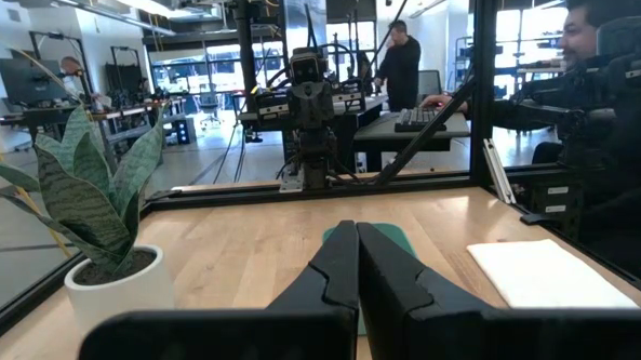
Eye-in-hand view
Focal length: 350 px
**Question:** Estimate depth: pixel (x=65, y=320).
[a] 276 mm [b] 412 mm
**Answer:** b

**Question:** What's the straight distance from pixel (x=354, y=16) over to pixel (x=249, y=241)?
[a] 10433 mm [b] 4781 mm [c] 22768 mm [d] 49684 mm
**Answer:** b

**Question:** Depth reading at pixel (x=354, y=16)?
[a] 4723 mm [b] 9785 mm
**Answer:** a

